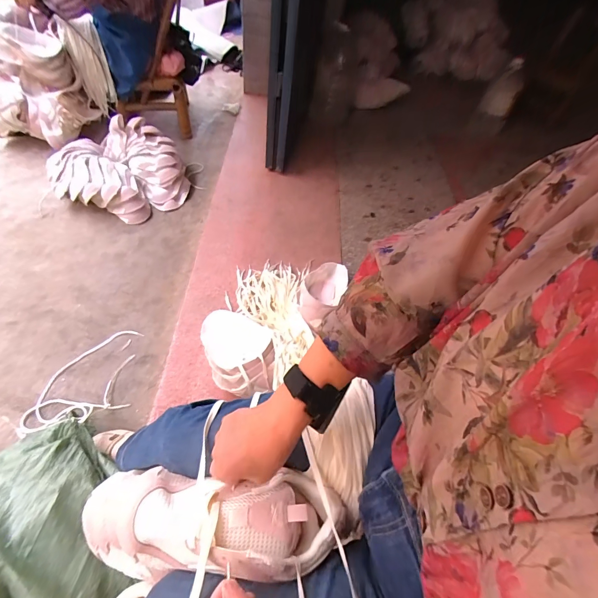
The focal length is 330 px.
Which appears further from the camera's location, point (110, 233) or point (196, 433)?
point (110, 233)

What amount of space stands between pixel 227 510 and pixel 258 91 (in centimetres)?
209.4

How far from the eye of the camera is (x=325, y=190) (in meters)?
1.421

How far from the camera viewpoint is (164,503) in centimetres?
35.4

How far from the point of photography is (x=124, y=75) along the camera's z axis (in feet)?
4.185

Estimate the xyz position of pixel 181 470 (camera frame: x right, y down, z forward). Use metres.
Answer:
(-0.146, 0.213, 0.415)

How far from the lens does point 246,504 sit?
359mm

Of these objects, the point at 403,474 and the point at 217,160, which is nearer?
the point at 403,474

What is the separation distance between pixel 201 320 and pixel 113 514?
26.25 inches

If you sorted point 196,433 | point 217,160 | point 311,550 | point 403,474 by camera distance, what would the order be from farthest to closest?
point 217,160 > point 196,433 > point 311,550 > point 403,474

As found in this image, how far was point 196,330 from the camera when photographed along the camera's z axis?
3.265 ft

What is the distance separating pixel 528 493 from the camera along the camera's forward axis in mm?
165

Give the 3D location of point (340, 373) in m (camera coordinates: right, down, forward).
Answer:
(0.040, 0.072, 0.322)

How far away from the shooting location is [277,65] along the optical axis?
111.3cm

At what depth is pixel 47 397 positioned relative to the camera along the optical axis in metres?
0.860

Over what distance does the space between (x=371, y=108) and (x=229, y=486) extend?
2269mm

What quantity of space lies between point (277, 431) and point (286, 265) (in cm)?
87.3

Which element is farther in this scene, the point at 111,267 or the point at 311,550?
the point at 111,267

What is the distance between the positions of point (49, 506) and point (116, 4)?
1.520 meters

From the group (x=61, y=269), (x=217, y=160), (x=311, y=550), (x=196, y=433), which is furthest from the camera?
(x=217, y=160)

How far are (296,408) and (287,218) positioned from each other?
3.556ft

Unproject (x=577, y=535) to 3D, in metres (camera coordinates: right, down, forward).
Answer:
(0.120, 0.102, 0.143)

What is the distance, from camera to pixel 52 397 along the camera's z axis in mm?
860
